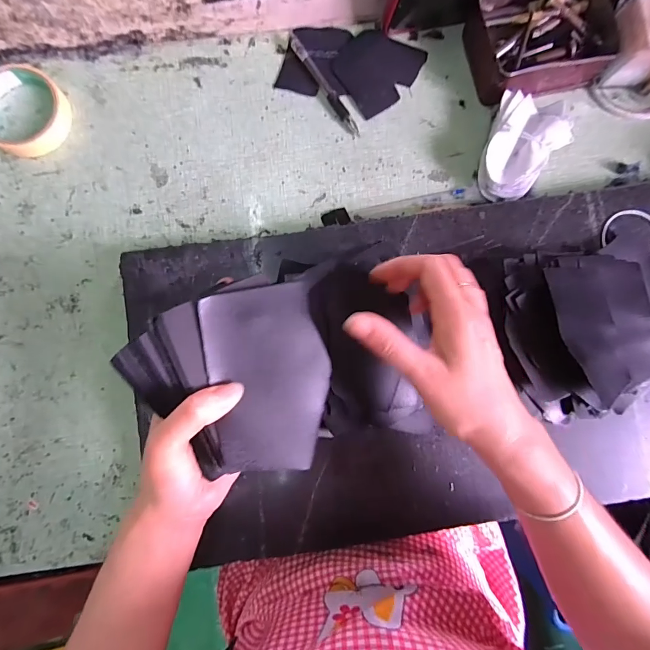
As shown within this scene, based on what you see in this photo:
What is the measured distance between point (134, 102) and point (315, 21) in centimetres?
21.6

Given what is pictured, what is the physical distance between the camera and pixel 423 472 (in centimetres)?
35.6

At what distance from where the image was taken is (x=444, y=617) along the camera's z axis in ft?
0.911

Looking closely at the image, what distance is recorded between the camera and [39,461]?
35.8cm

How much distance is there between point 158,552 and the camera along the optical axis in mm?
240

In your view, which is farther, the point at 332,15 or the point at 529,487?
the point at 332,15

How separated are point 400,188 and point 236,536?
0.378 meters

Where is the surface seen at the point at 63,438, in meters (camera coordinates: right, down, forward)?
(-0.256, 0.111, 0.361)

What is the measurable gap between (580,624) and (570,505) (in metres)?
0.110

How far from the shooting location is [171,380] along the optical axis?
0.728 feet

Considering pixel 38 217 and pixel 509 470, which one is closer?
pixel 509 470

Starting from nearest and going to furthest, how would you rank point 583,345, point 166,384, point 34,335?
point 166,384, point 583,345, point 34,335

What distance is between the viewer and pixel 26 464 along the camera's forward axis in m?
0.358

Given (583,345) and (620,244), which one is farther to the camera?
(620,244)

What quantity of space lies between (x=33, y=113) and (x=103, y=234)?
0.507 feet

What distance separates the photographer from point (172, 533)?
0.242 meters

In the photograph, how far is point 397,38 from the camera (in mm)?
418

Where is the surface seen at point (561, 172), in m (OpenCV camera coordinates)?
(0.255, -0.166, 0.416)

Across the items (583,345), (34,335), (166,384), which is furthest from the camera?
(34,335)

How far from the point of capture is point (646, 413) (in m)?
0.372

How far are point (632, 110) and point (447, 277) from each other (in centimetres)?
37.0

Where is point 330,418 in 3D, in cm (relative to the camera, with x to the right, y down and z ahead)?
(0.4, 7.7, 31.4)

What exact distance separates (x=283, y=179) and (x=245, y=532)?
13.67 inches
